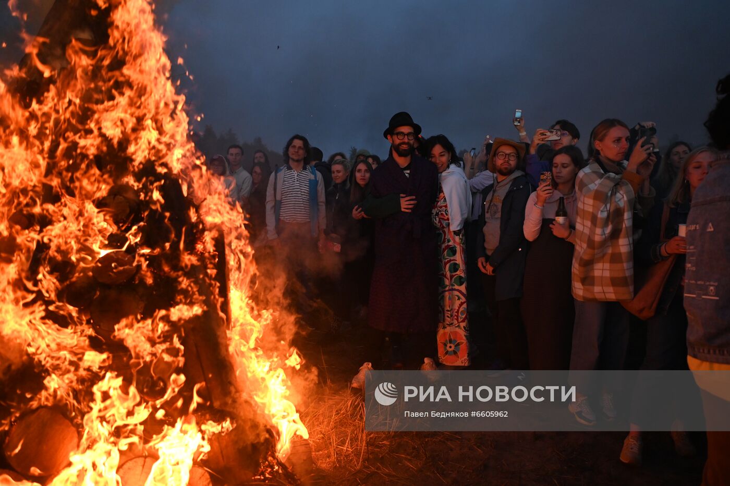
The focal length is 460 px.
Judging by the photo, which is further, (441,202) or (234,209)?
(441,202)

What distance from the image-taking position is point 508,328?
14.9 feet

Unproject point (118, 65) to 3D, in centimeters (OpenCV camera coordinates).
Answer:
(-156, -112, 291)

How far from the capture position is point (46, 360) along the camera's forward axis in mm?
2756

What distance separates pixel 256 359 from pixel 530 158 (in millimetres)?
3881

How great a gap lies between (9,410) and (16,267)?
85cm

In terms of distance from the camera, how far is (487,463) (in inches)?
137

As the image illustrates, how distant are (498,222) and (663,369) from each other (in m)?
1.93

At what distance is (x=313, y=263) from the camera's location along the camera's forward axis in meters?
6.82

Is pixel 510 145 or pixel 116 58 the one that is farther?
pixel 510 145

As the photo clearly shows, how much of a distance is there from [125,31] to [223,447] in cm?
271

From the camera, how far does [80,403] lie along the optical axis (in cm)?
278

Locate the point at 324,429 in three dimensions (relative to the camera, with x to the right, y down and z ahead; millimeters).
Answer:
(-341, 1559, 3844)

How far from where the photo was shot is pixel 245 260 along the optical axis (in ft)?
13.8

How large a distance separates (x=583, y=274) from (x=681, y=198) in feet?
3.06

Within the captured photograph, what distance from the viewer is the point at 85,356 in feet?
9.05

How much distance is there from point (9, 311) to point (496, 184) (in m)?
4.16

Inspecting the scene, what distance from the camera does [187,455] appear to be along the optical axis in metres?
2.78

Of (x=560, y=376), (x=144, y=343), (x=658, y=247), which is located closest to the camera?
(x=144, y=343)

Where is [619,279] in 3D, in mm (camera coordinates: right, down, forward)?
(1991, 283, 3604)

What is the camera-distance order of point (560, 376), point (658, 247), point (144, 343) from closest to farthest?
point (144, 343), point (658, 247), point (560, 376)

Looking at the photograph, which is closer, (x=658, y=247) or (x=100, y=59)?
(x=100, y=59)

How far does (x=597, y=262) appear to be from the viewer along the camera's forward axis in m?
3.70
